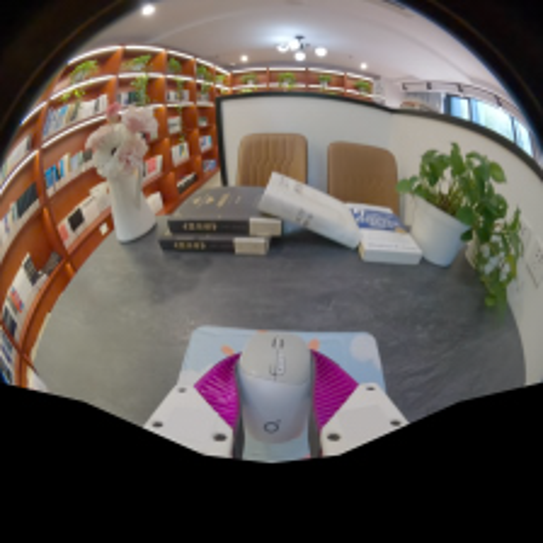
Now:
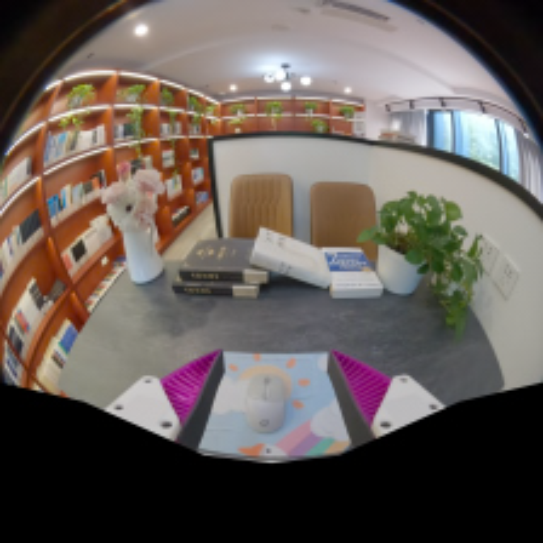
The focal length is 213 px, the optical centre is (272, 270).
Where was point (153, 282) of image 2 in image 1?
[141, 239]
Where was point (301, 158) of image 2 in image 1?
[317, 119]
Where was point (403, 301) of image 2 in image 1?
[442, 273]
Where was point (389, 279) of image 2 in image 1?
[426, 245]
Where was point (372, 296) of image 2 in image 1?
[408, 263]
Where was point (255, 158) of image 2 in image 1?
[267, 117]
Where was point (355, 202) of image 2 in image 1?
[376, 166]
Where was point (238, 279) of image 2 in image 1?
[242, 231]
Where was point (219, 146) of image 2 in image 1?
[227, 105]
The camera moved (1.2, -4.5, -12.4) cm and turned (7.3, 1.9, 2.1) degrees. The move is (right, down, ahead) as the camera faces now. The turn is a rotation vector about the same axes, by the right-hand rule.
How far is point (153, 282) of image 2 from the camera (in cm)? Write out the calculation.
In image 1: (141, 239)
Lens distortion: too large to triangulate
Depth by eye ≈ 58.9 cm
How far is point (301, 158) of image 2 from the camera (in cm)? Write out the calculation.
In image 1: (317, 119)
Lens distortion: too large to triangulate
Depth by eye ≈ 129.0 cm
